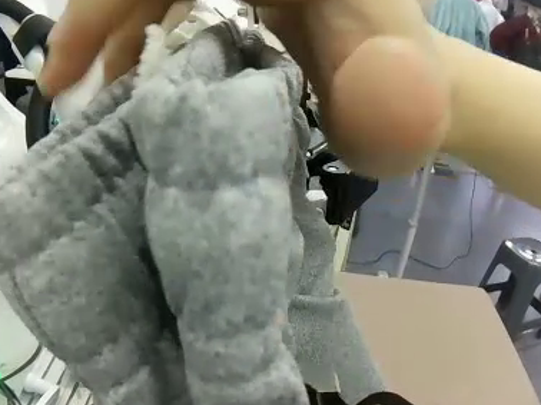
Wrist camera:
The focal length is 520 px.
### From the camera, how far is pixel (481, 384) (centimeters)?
68cm

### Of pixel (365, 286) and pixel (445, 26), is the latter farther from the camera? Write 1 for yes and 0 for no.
1

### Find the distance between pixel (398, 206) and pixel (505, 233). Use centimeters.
77cm

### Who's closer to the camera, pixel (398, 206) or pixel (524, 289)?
pixel (524, 289)

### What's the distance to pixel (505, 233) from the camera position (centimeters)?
328cm

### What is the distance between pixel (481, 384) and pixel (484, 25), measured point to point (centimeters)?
364cm

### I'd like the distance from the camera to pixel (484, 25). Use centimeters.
364cm

